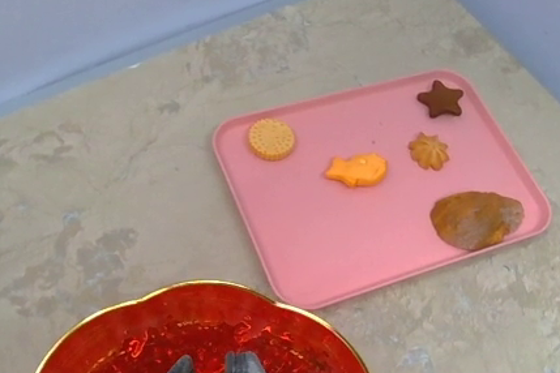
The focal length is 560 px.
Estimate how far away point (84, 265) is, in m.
0.507
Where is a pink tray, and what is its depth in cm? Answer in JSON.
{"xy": [345, 239], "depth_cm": 54.1}
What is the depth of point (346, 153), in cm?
58.2
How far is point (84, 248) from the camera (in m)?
0.513
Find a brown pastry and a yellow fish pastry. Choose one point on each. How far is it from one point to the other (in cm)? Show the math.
Brown pastry: pixel (477, 218), depth: about 54.2 cm
Yellow fish pastry: pixel (360, 172), depth: about 56.5 cm
Difference in the image plane: about 11.8 cm
Depth difference = 56.5 - 54.2 = 2.3 cm
Distance = sqrt(difference in the image plane^2 + depth difference^2) = sqrt(11.8^2 + 2.3^2) = 12.0 cm
